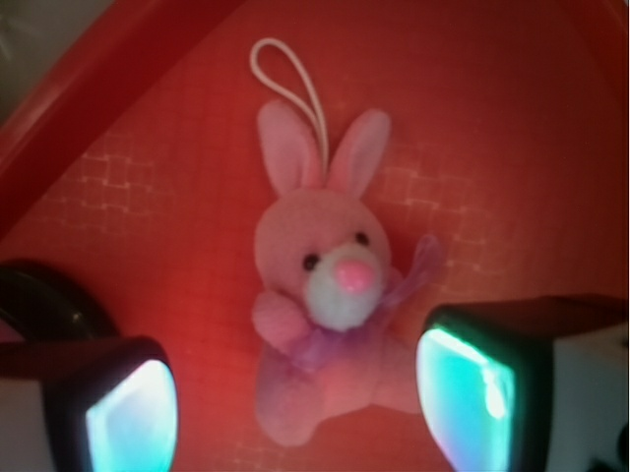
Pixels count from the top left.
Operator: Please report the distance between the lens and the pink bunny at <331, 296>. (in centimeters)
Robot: 6.5
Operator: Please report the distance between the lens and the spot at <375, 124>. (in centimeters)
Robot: 8.5
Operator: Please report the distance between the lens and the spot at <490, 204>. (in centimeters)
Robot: 9.3
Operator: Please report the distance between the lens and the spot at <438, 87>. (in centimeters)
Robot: 8.8
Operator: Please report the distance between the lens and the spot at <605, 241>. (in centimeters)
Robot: 9.2
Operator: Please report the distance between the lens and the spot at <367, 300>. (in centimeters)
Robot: 6.6
